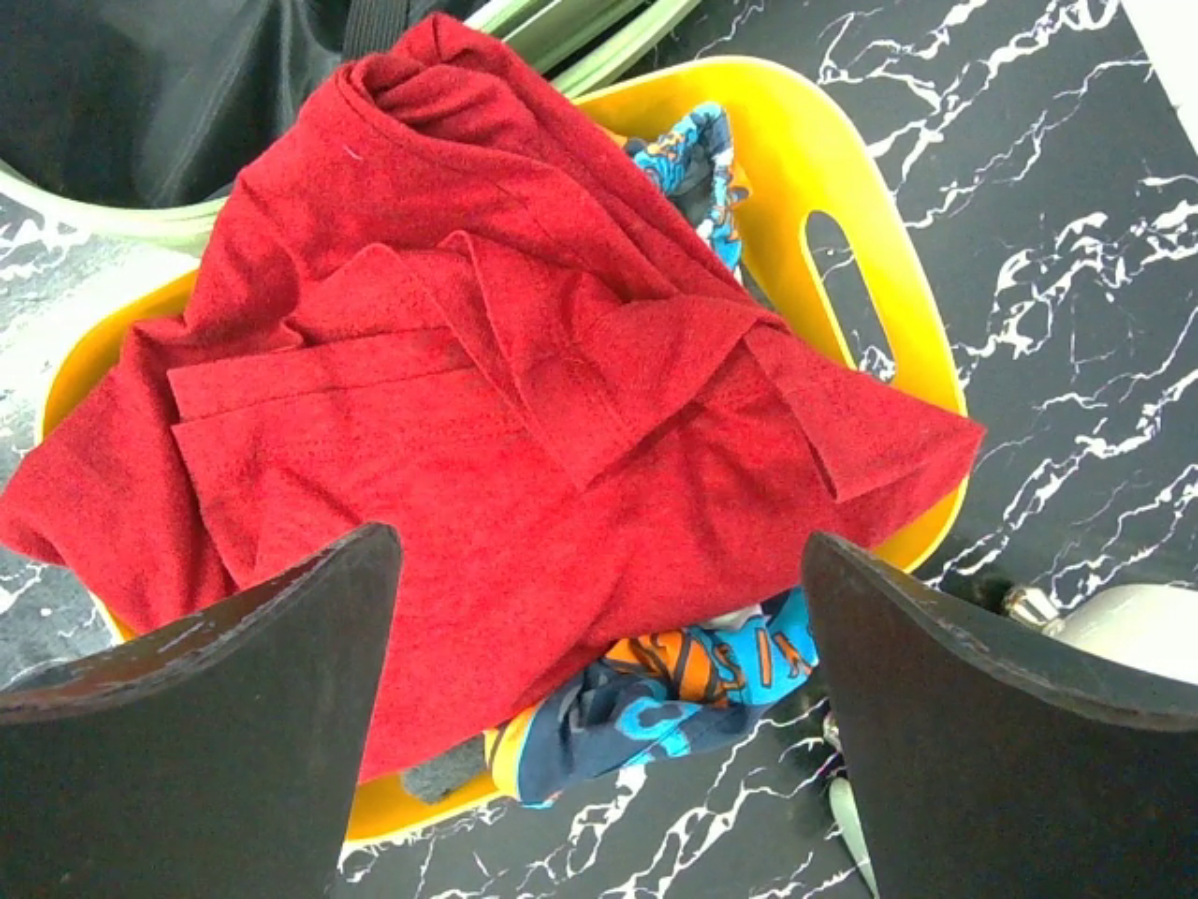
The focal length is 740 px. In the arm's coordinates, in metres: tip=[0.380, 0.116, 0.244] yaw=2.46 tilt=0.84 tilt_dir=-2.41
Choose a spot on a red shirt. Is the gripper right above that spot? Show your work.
Red shirt: pixel (467, 356)
Going straight down, the gripper lands at: (551, 504)
Error right in the image ≈ -0.028 m
Error up in the image ≈ 0.050 m
Image right, in the arm's axes = (cos(yaw), sin(yaw)) = (cos(2.46), sin(2.46)) = (-0.777, 0.630)
Image up, in the arm's axes = (-sin(yaw), cos(yaw)) = (-0.630, -0.777)
Move = error right × image right + error up × image up = -0.028 × (-0.777, 0.630) + 0.050 × (-0.630, -0.777) = (-0.010, -0.056) m
New position = tip + move = (0.380, 0.116) + (-0.010, -0.056) = (0.370, 0.060) m
Length of the move = √((-0.010)² + (-0.056)²) = 0.057 m
Lined up (within 0.02 m)? 0.057 ≥ 0.02, so no
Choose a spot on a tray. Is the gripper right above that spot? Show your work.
Tray: pixel (861, 208)
Going straight down, the gripper lands at: (551, 504)
Error right in the image ≈ 0.122 m
Error up in the image ≈ 0.110 m
Image right, in the arm's axes = (cos(yaw), sin(yaw)) = (cos(2.46), sin(2.46)) = (-0.777, 0.630)
Image up, in the arm's axes = (-sin(yaw), cos(yaw)) = (-0.630, -0.777)
Move = error right × image right + error up × image up = 0.122 × (-0.777, 0.630) + 0.110 × (-0.630, -0.777) = (-0.164, -0.009) m
New position = tip + move = (0.380, 0.116) + (-0.164, -0.009) = (0.216, 0.107) m
Length of the move = √((-0.164)² + (-0.009)²) = 0.164 m
Lined up (within 0.02 m)? 0.164 ≥ 0.02, so no
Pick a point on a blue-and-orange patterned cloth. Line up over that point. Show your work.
Blue-and-orange patterned cloth: pixel (695, 684)
Going straight down, the gripper lands at: (551, 504)
Error right in the image ≈ 0.046 m
Error up in the image ≈ -0.062 m
Image right, in the arm's axes = (cos(yaw), sin(yaw)) = (cos(2.46), sin(2.46)) = (-0.777, 0.630)
Image up, in the arm's axes = (-sin(yaw), cos(yaw)) = (-0.630, -0.777)
Move = error right × image right + error up × image up = 0.046 × (-0.777, 0.630) + (-0.062) × (-0.630, -0.777) = (0.003, 0.077) m
New position = tip + move = (0.380, 0.116) + (0.003, 0.077) = (0.383, 0.193) m
Length of the move = √(0.003² + 0.077²) = 0.077 m
Lined up before moving (within 0.02 m)? 0.077 ≥ 0.02, so no
